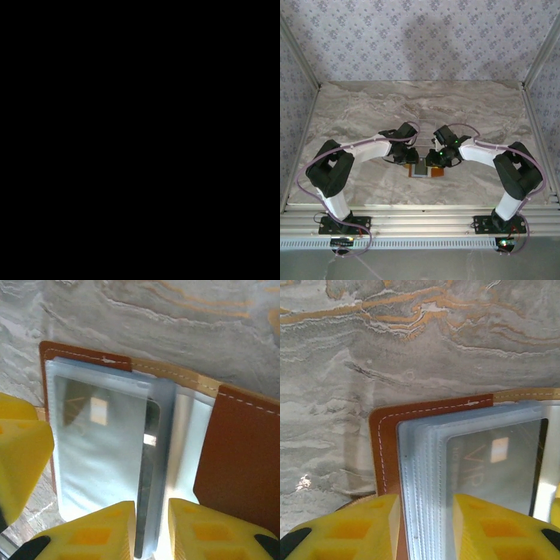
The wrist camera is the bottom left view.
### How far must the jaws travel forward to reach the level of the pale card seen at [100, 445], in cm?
2.0 centimeters in the pointing direction.

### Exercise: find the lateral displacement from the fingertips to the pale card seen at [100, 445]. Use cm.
2.2 centimeters left.

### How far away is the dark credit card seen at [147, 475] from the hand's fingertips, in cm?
Around 1.4 centimeters, I'd say.

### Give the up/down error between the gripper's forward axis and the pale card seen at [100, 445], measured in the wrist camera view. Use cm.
Roughly 1.8 centimeters up.

